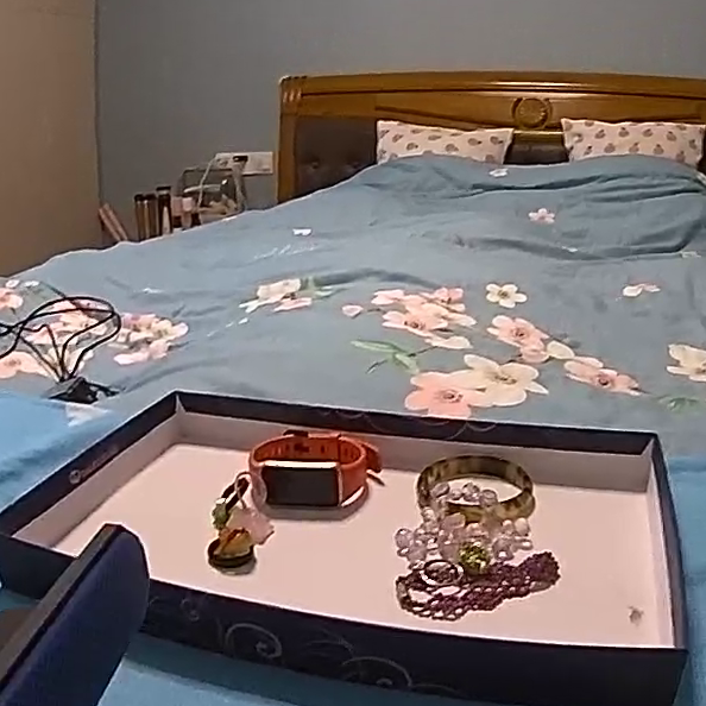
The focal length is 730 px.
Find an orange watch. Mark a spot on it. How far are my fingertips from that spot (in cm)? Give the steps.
Where the fingertips would meet: at (444, 529), depth ~ 12.9 cm
Orange watch: at (300, 467), depth ~ 36.0 cm
Forward = object depth - fingertip depth = 36.0 - 12.9 = 23.1 cm
Right of the fingertips ~ -7.1 cm
Down from the fingertips ~ 3.4 cm
Distance = sqrt(forward**2 + right**2 + down**2) = sqrt(23.1**2 + (-7.1)**2 + 3.4**2) = 24.4 cm
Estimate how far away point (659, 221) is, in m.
1.74
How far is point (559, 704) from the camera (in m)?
0.23
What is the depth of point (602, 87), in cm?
219.2
